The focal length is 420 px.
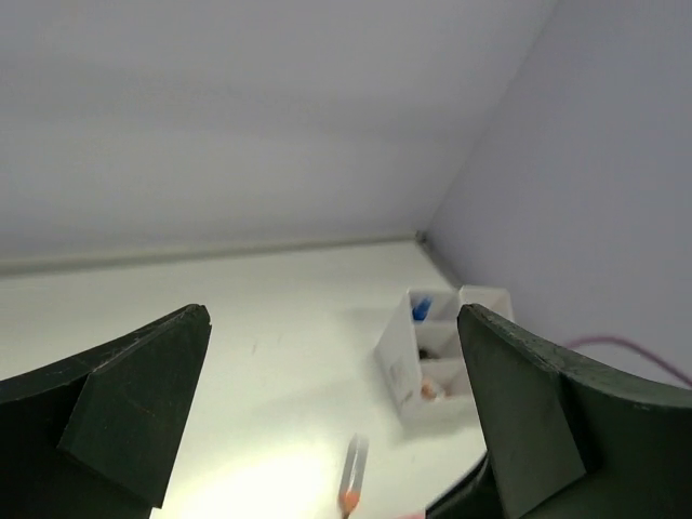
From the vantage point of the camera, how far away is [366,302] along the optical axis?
772mm

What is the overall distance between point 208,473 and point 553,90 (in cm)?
80.5

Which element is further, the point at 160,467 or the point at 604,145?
the point at 604,145

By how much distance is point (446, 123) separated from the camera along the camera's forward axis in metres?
0.810

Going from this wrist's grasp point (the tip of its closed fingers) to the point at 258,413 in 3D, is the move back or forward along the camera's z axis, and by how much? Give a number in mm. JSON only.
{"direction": "forward", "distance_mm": 397}

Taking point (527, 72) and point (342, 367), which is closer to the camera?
point (342, 367)

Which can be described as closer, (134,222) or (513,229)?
(134,222)

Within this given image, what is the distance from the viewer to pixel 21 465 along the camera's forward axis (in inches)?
2.61

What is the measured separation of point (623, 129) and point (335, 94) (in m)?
0.456

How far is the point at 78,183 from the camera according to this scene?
0.562m

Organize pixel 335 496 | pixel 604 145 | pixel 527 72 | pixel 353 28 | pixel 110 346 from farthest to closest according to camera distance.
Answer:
pixel 527 72
pixel 604 145
pixel 353 28
pixel 335 496
pixel 110 346

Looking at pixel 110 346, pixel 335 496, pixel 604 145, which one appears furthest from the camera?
pixel 604 145

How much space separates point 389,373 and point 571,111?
54.3 centimetres

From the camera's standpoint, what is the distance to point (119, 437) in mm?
93

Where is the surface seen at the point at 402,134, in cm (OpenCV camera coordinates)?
(9.9, -24.1, 77.7)

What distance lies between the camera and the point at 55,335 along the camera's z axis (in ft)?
1.727

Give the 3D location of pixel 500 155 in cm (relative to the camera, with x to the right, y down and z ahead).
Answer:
(30.4, -22.3, 84.9)

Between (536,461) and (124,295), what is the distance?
62.9cm

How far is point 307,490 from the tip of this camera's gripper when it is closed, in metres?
0.429

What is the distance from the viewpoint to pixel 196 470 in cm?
47.0

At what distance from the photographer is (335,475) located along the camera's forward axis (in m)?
0.521

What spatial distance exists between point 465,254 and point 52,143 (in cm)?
76.7

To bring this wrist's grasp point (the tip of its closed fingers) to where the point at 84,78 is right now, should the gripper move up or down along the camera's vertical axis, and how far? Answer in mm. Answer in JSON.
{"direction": "up", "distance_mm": 232}

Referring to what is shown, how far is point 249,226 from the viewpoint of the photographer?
76.0 cm

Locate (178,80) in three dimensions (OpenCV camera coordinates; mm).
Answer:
(-215, -235, 531)

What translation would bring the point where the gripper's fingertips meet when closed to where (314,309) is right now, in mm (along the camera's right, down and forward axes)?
(-53, 58, 565)

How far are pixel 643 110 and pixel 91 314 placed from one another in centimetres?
85.3
